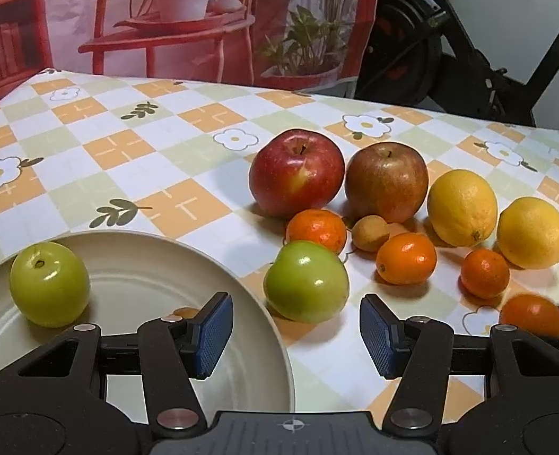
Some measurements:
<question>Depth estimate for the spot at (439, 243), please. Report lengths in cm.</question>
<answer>It's roughly 29.5 centimeters from the lens.</answer>
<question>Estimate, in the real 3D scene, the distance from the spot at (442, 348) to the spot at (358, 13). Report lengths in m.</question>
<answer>About 1.287 meters, straight-line.</answer>
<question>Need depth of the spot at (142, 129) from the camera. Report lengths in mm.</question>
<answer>Close to 377 millimeters.</answer>
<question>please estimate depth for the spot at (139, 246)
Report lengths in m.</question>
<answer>I'd say 0.230 meters.</answer>
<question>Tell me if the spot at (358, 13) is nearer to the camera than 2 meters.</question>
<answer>yes</answer>
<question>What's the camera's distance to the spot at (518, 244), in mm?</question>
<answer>260 millimeters, roughly.</answer>
